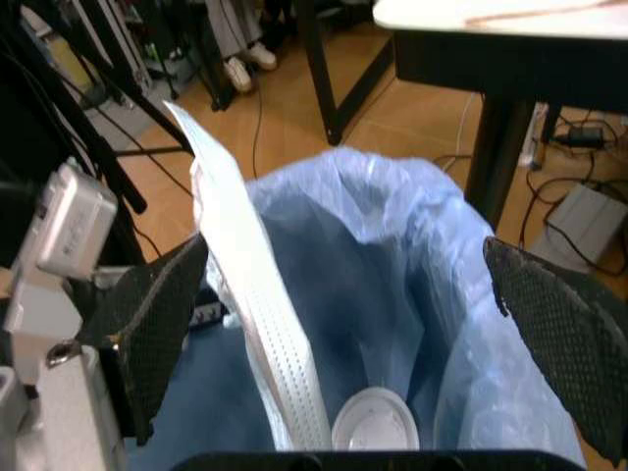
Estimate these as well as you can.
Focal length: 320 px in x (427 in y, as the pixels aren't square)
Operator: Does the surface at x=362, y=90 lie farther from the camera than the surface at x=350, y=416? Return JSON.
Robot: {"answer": true}
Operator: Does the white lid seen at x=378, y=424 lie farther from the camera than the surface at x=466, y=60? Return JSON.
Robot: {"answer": true}
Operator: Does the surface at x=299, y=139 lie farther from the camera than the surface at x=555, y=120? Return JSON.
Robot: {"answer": true}
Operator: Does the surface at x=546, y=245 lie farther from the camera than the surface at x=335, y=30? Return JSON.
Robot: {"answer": false}
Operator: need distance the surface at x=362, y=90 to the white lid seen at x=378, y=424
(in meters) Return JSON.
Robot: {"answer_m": 1.384}
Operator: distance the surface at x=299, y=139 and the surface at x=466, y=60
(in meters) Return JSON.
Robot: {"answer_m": 1.360}
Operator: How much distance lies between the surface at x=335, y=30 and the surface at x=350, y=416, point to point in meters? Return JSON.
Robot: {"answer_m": 2.052}
